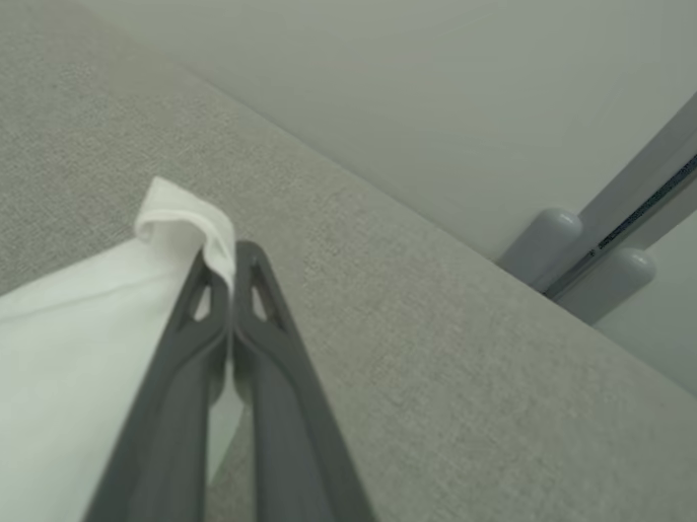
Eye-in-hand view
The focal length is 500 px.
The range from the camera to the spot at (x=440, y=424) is 19.6 centimeters.
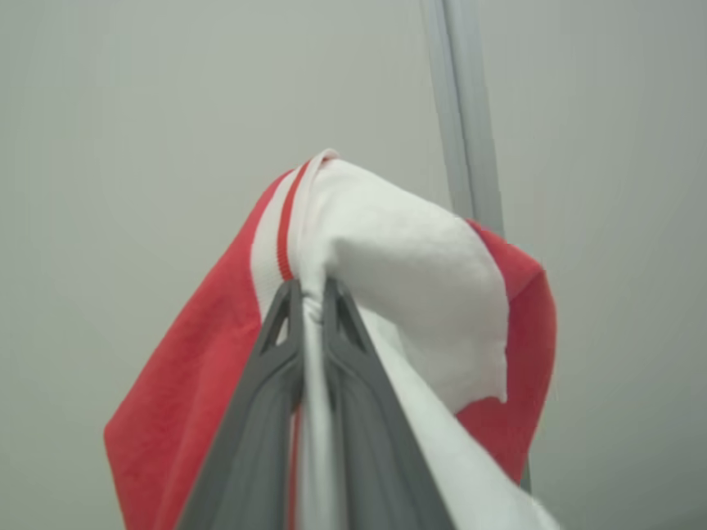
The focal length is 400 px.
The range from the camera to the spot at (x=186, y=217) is 42.8 centimeters.
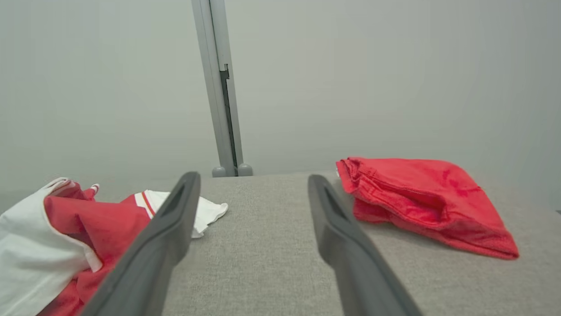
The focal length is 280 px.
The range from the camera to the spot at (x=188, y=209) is 8.5 centimeters.
